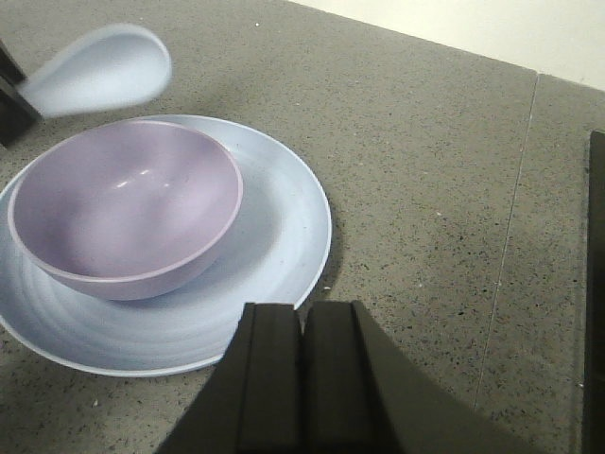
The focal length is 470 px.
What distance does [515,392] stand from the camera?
28.4 cm

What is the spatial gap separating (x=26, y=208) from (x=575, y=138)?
478 millimetres

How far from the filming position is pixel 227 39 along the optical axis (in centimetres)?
54.5

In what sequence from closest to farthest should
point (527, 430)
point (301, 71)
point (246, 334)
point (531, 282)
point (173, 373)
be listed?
1. point (246, 334)
2. point (173, 373)
3. point (527, 430)
4. point (531, 282)
5. point (301, 71)

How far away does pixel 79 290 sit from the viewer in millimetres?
257

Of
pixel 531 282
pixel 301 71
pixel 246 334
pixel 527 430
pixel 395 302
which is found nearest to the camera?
pixel 246 334

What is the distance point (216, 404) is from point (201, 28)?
550 millimetres

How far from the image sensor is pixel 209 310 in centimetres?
29.1

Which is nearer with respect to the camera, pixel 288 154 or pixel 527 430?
pixel 527 430

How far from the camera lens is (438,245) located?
0.356 meters

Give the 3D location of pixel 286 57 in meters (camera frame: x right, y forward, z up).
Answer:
(-0.017, 0.528, 0.174)

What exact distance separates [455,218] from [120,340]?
0.854 ft

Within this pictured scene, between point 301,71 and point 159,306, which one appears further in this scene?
point 301,71

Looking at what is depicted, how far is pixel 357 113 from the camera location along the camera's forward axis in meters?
0.466

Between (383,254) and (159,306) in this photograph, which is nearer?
(159,306)

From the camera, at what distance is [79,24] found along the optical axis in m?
0.536

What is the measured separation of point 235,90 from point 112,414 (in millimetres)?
322

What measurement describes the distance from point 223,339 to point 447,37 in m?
0.475

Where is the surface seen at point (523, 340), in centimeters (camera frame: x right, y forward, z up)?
(14.4, 30.9, -8.4)

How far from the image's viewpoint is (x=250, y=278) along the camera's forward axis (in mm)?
310

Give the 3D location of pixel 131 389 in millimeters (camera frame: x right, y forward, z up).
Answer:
(-95, 264, -99)

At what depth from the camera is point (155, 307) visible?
0.290 m

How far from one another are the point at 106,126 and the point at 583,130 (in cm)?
44.8
